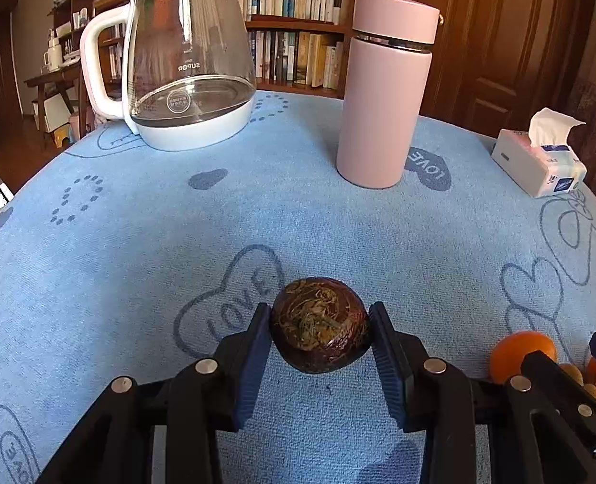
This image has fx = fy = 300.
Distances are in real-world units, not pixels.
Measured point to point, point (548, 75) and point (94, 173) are 137 centimeters apart.
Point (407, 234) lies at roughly 21 centimeters from the camera.
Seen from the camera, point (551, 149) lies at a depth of 25 centimeters.
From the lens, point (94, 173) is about 24 centimeters away.
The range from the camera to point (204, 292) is 17 centimeters.
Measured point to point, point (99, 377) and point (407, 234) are 23 centimeters apart.
